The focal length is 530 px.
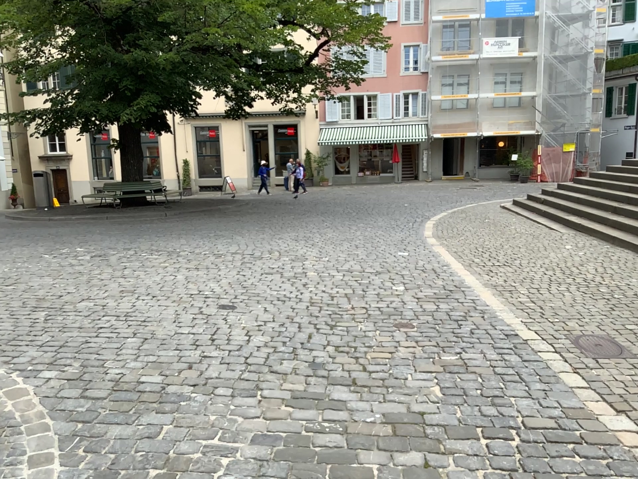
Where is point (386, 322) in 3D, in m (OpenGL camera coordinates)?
(0.66, -0.74, -4.84)

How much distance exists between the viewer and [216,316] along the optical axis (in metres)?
4.90

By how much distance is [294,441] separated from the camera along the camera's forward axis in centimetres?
278

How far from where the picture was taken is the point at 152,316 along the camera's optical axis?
4.89m

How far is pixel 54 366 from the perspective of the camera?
12.3 feet

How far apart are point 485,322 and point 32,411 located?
364 cm

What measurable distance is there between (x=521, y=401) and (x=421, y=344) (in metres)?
1.09

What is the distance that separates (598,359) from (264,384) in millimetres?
2468

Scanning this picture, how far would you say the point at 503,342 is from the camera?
4320mm

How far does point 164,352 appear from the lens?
4.02 m

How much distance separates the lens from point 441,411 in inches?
123

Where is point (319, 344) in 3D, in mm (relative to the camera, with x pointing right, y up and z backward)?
(42, -832, -4254)

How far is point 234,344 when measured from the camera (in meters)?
4.21

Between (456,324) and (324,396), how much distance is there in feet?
6.22

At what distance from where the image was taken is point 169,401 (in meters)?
3.20

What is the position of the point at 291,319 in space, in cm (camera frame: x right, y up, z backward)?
(-20, -72, -486)

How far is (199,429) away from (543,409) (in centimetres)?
200
